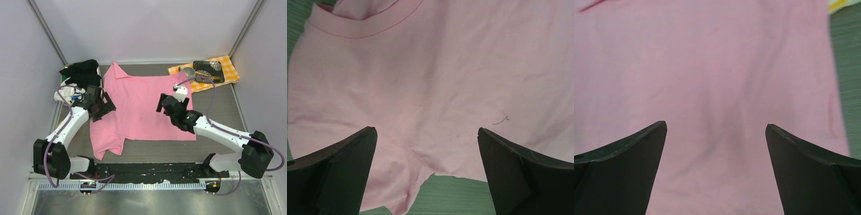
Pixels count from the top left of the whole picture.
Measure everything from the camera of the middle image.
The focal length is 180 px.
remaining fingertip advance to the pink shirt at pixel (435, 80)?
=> 9.9 cm
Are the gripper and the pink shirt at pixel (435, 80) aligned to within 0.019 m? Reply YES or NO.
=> NO
